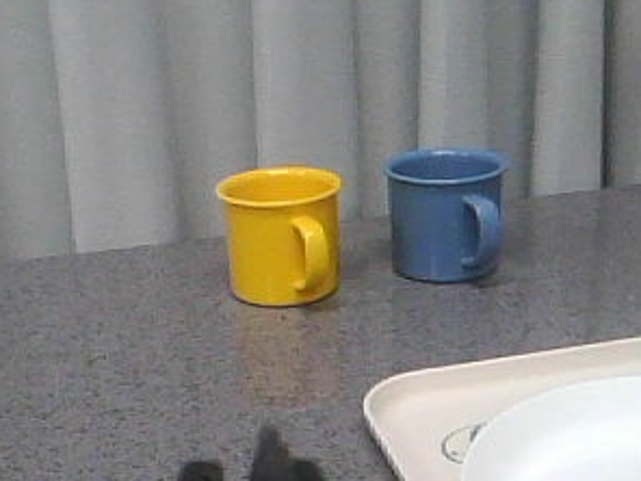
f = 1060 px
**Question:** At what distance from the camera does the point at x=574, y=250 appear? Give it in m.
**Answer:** The point at x=574, y=250 is at a depth of 0.717 m.

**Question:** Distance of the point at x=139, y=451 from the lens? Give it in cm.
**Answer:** Seen from the camera, the point at x=139, y=451 lies at a depth of 48.7 cm.

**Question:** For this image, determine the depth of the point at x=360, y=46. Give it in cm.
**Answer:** From the viewpoint of this photo, the point at x=360, y=46 is 78.3 cm away.

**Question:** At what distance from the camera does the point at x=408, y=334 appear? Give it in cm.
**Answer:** The point at x=408, y=334 sits 60.1 cm from the camera.

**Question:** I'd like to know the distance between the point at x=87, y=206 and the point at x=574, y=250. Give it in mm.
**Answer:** distance from the point at x=87, y=206 to the point at x=574, y=250 is roughly 339 mm

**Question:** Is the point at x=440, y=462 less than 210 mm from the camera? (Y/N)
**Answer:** N.

